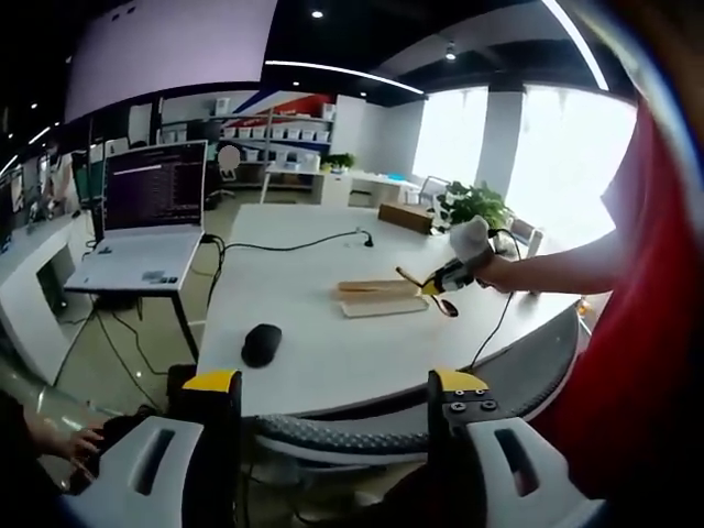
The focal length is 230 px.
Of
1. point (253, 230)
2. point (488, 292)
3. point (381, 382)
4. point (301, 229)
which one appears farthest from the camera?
point (301, 229)

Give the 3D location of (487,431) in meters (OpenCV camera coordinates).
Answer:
(0.046, 0.052, 0.049)

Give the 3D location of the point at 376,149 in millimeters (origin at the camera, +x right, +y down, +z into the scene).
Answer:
(817, -2959, 5300)

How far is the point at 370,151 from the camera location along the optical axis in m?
5.290

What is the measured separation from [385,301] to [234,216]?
11.549 ft

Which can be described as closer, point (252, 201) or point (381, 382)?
point (381, 382)

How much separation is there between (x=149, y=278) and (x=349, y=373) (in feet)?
1.413

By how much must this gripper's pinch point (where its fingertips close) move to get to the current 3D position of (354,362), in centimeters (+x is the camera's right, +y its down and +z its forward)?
(2.2, 13.1, 29.0)

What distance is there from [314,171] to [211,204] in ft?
6.810

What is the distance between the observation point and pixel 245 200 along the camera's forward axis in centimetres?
423.4

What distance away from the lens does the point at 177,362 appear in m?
1.104

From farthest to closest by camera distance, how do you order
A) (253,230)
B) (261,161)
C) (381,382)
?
(261,161) > (253,230) > (381,382)

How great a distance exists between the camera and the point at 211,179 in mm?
3857

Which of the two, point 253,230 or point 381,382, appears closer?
point 381,382

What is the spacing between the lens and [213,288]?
1.749 ft

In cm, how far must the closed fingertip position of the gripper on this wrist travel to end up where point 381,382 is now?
30.6

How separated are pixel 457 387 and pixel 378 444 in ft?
0.147

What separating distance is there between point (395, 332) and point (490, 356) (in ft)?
0.838

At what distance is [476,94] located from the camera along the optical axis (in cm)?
242.1

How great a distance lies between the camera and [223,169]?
12.970 ft

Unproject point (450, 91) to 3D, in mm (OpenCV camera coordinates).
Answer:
(1891, -3109, 2946)

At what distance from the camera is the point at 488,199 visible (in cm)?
105.9

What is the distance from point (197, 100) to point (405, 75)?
5064 mm

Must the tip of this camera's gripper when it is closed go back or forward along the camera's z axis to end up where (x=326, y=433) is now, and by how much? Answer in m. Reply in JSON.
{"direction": "back", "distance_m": 0.038}

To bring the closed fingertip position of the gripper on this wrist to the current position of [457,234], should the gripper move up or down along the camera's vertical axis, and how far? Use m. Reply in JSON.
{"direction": "up", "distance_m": 0.107}

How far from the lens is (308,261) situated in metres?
0.739

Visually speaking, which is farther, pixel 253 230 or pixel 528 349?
pixel 253 230
